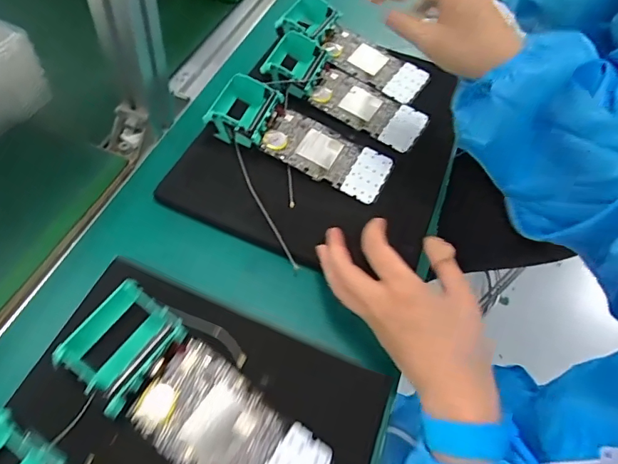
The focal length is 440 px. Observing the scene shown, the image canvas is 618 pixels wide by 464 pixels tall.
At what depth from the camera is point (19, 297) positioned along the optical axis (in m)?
0.350

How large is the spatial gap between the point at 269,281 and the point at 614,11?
20.10 inches

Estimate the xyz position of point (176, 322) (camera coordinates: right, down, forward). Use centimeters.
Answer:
(-9.6, 6.4, 30.8)

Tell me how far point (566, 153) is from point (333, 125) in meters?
0.216

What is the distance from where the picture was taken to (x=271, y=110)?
1.472ft

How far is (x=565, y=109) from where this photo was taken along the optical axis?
0.349m

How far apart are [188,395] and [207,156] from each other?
0.238 metres

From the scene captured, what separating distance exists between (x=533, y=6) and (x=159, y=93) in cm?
48.1

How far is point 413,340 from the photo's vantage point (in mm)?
310

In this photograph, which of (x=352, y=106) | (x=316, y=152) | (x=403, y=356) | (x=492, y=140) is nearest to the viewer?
(x=403, y=356)

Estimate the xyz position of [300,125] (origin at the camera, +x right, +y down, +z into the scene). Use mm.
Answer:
(-12, -114, 472)

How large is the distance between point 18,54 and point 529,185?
47.5 centimetres

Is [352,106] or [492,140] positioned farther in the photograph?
[352,106]

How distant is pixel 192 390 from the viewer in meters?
0.308

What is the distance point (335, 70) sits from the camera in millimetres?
532

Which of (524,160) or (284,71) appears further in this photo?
(284,71)

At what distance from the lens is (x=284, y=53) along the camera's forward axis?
0.533 meters

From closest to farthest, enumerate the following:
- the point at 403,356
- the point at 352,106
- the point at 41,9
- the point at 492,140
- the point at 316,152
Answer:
1. the point at 403,356
2. the point at 492,140
3. the point at 316,152
4. the point at 352,106
5. the point at 41,9

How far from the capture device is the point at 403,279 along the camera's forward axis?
0.315 meters

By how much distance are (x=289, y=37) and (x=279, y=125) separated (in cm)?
13.0

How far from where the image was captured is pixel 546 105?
345 millimetres

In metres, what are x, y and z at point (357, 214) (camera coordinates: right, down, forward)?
(0.044, -0.018, 0.437)
